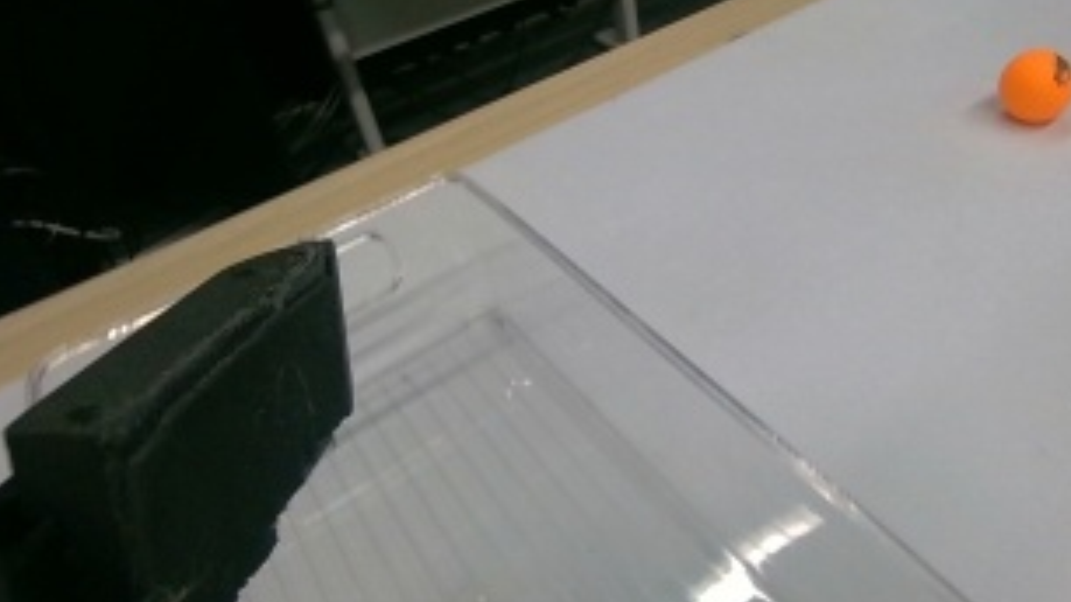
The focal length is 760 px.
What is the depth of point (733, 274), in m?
0.36
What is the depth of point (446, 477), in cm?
28.9
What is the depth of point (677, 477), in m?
0.28
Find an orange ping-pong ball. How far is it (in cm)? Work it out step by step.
Pixel: (1041, 78)
Opposite edges: (1010, 60), (1060, 109)
Size in the image = sqrt((1060 - 1010)^2 + (109 - 60)^2) = 70 px
True size ≈ 3.8 cm
Distance = focal length * true size / size in the image = 760 * 3.8 / 70 = 41.3 cm
